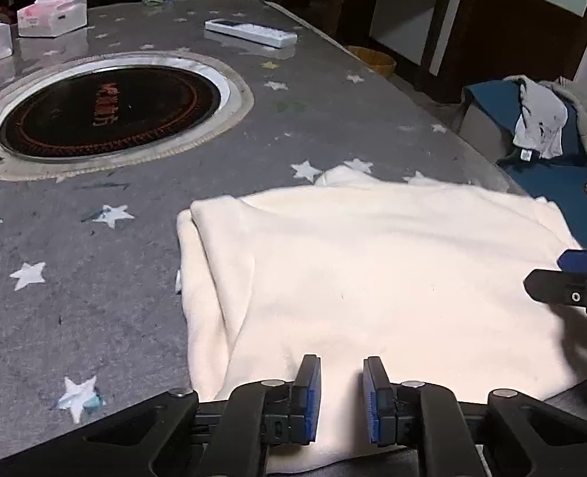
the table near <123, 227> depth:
24.6 cm.
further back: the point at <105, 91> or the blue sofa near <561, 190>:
The blue sofa near <561, 190>.
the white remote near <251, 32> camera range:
57.6 cm.
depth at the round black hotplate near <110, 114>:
37.1 cm.
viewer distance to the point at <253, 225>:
22.1 cm.
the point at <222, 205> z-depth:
22.7 cm.
